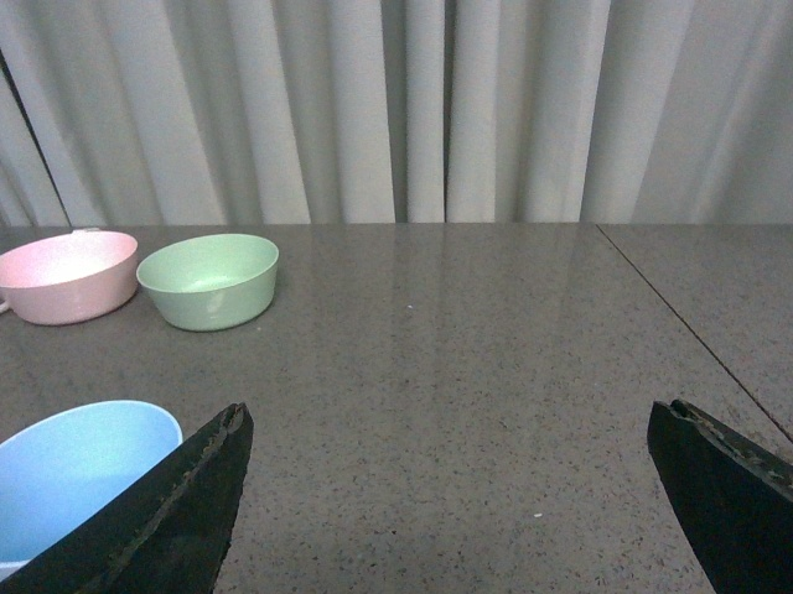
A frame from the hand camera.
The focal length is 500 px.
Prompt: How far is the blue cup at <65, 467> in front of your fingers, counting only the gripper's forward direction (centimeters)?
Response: The approach depth from the fingertips to the blue cup at <65, 467> is about 7.7 cm.

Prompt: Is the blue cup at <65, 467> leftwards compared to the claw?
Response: Yes.

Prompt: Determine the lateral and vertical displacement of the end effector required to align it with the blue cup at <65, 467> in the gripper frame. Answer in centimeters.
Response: To center the blue cup at <65, 467> on the tool axis, the gripper moves 15.7 cm left and 10.4 cm down.

